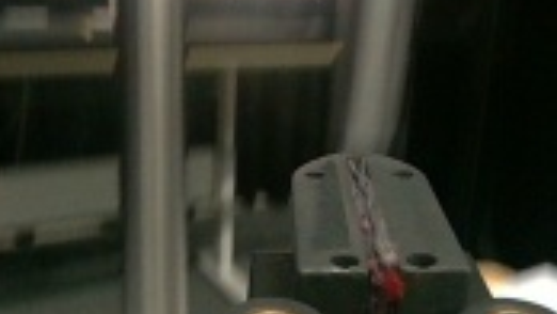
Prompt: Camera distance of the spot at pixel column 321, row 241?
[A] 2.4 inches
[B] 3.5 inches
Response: B

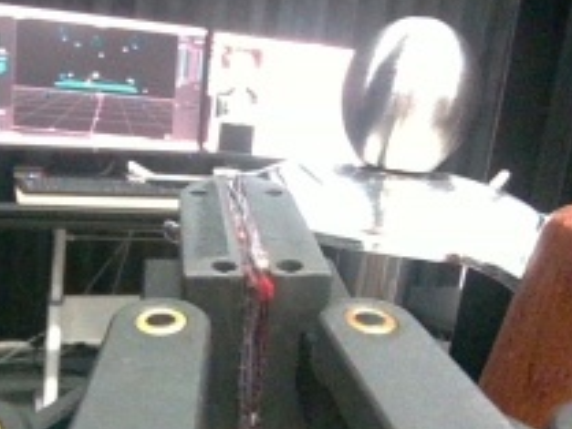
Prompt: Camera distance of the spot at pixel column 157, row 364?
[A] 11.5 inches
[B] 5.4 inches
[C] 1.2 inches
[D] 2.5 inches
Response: D

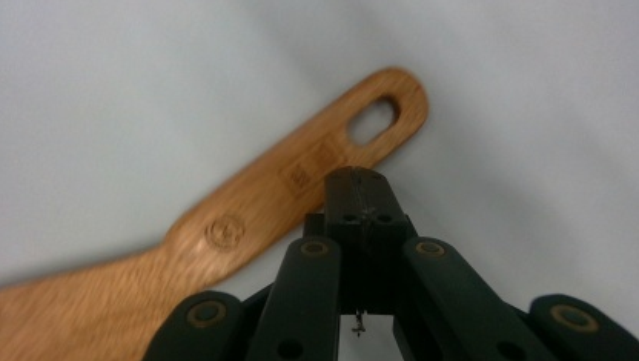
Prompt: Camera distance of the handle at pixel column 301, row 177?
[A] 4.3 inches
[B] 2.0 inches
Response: A

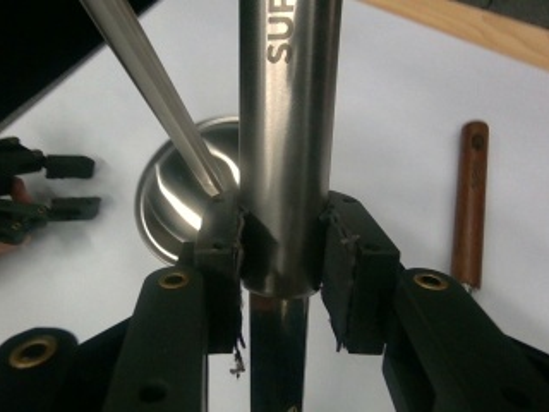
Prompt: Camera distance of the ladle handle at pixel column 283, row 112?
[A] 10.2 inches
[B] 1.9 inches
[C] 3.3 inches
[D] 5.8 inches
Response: C

